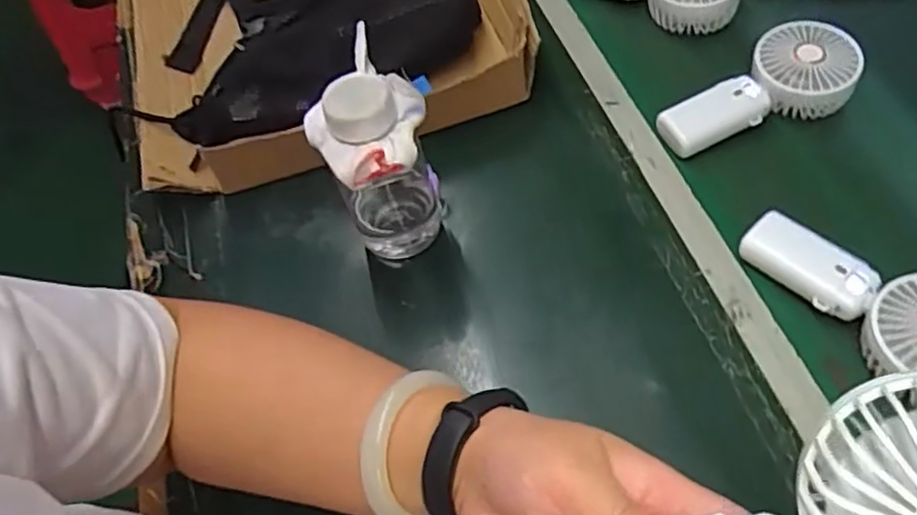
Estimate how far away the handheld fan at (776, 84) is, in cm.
59.6
